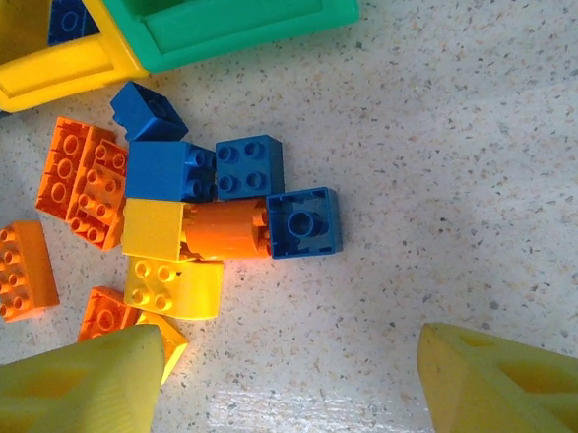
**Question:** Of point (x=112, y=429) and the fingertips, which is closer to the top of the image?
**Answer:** The fingertips.

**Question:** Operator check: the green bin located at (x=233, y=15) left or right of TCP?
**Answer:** Left.

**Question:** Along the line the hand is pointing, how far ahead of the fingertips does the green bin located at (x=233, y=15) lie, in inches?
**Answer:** 5.5in.

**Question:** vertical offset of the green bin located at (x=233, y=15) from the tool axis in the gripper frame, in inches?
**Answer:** 2.8in up.

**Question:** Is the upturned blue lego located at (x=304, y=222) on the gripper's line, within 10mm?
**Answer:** No.

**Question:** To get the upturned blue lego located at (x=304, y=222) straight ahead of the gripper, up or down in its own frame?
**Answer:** Down.

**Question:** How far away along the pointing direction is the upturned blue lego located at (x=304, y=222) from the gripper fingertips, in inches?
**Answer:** 3.8in.

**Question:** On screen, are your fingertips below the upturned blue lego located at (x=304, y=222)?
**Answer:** Yes.

